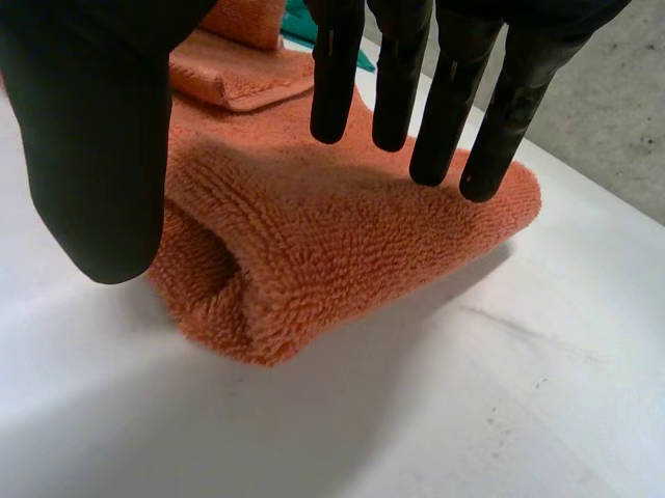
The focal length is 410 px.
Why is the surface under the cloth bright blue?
It isn't blue; it's white.
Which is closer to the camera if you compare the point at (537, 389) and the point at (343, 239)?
The point at (343, 239)
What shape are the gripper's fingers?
Long and narrow with rounded tips
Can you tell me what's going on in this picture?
A black robotic hand is held over a folded orange terry cloth on a white surface, with a rough grey wall behind and a bit of green material in the background.
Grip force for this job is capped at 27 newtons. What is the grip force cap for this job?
27 newtons
